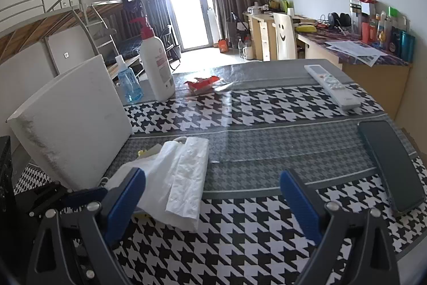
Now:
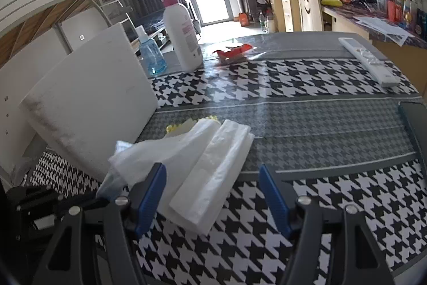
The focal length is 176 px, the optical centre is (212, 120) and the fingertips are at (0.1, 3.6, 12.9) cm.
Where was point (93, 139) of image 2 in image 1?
[75, 157]
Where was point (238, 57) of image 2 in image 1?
[205, 88]
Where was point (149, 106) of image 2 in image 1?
[124, 132]
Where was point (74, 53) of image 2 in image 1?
[62, 81]
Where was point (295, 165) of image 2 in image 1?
[247, 185]
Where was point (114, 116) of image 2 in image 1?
[93, 139]
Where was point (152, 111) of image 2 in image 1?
[127, 137]
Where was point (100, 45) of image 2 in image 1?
[84, 75]
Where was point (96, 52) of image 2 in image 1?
[80, 81]
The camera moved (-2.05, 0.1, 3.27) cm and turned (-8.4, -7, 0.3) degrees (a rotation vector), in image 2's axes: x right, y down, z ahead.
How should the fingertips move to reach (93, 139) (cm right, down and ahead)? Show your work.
Same point in image 1: (75, 157)
Lens distortion: too large to triangulate
Depth: about 17.7 cm
Right of the camera: about -14.5 cm
Down from the camera: about 2.2 cm
Offset = (right, down, depth) - fingertips = (-14.5, 2.2, 17.7) - (0.1, 3.6, 12.9) = (-14.6, -1.4, 4.8) cm
Between the fingers? no
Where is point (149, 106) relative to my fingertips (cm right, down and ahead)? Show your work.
Same point in image 1: (124, 132)
Lens distortion: small
Without the rotation = (124, 132) rotated by (8.4, 7, -0.3) degrees = (149, 107)
Shift in y = 107 - 106 = 1 px, too small to triangulate
Depth: about 27.7 cm
Right of the camera: about -10.4 cm
Down from the camera: about -2.4 cm
Offset = (right, down, depth) - fingertips = (-10.4, -2.4, 27.7) - (0.1, 3.6, 12.9) = (-10.5, -6.0, 14.8) cm
Between the fingers? no
